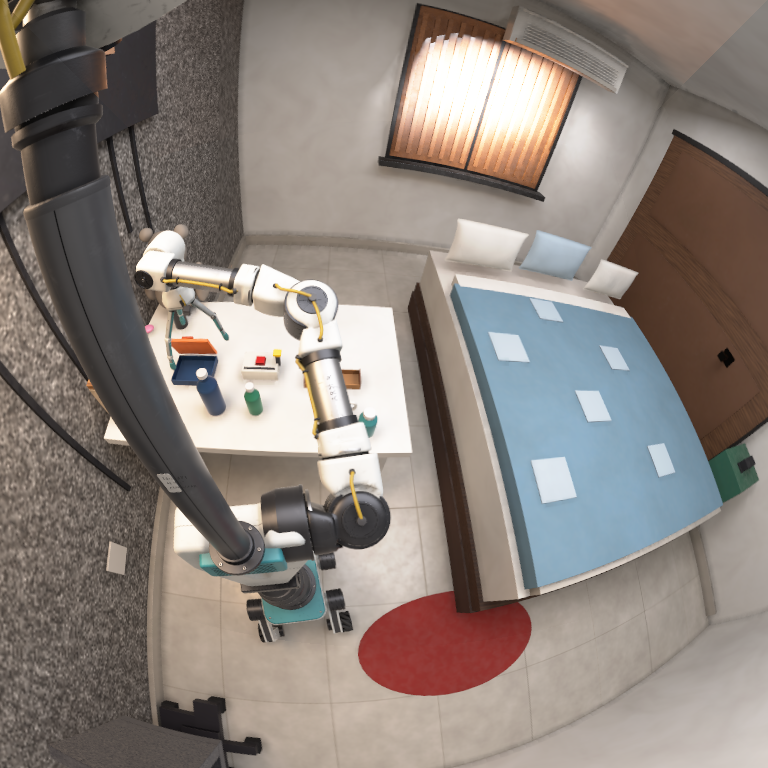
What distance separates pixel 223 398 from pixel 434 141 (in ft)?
7.973

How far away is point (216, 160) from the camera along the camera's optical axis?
1.731 meters

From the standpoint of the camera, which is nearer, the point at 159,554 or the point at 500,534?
the point at 500,534

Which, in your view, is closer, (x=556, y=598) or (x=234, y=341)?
(x=234, y=341)

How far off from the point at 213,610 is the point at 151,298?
1456 mm

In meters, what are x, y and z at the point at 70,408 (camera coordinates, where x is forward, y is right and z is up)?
(0.744, -1.012, -0.079)

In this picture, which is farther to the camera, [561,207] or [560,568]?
[561,207]

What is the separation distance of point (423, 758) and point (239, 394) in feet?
6.199

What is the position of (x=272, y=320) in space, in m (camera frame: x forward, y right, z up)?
(1.323, -0.463, 0.264)

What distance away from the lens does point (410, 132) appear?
2.067 m

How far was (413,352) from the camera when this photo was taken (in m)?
2.333

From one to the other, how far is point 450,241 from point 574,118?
5.832ft

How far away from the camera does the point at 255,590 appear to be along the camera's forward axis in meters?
0.603

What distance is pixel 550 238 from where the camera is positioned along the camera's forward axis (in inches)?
72.14

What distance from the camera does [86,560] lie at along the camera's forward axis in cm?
71.0

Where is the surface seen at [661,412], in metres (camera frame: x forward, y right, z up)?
(1.509, 1.649, -0.169)

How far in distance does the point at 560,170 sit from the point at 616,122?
825 mm

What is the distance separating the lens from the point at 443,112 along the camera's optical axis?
1943mm

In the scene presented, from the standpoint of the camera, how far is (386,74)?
1.747m

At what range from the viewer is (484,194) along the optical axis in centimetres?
266.0

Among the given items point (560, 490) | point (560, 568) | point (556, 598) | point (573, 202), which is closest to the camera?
point (560, 568)

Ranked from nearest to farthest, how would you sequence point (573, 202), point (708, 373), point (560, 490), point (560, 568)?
point (560, 568)
point (560, 490)
point (708, 373)
point (573, 202)

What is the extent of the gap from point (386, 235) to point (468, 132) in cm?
126.1
